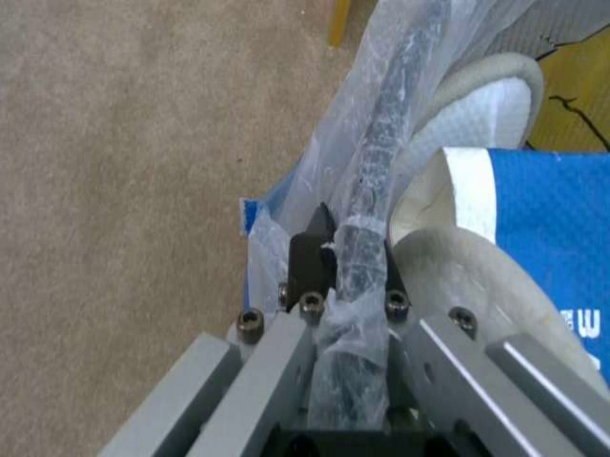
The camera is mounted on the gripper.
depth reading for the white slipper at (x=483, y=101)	14.1 cm
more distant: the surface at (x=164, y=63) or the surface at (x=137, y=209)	the surface at (x=164, y=63)
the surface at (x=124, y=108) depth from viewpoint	46.0 cm
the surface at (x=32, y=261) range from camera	36.5 cm
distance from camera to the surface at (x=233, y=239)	41.4 cm
